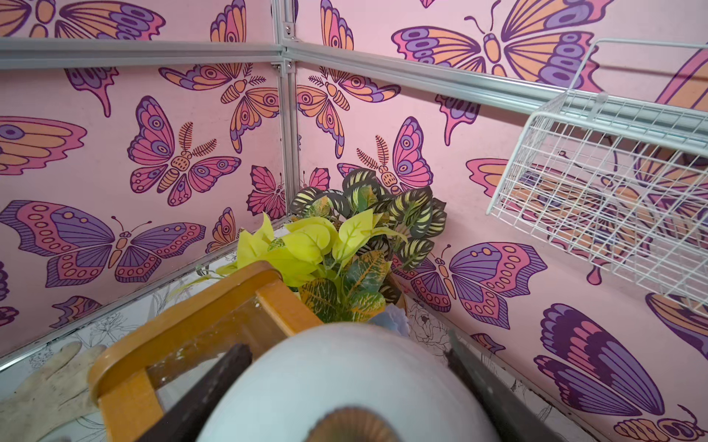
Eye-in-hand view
Operator: I need to know if the spot at pixel (309, 154) is closer than 100 cm to the camera.
Robot: Yes
Operator: Quick one: depth of the spot at pixel (403, 78)? Report lengths in centimetres. Number only.
Robot: 37.9
Operator: What distance separates the spot at pixel (553, 48) from the camera? Report lengths in centimetres. Number only.
Robot: 28.7
Operator: Compute the depth of the spot at pixel (570, 111) in camera coordinates. Report lengths in centimetres. Number only.
Robot: 26.7
Operator: What distance is there between the spot at pixel (553, 48) and the spot at pixel (623, 300)? Report lengths in centimetres. Number only.
Robot: 31.2
Operator: Depth of the spot at pixel (640, 310) from the viewer? Report lengths in centimetres. Number only.
Robot: 31.6
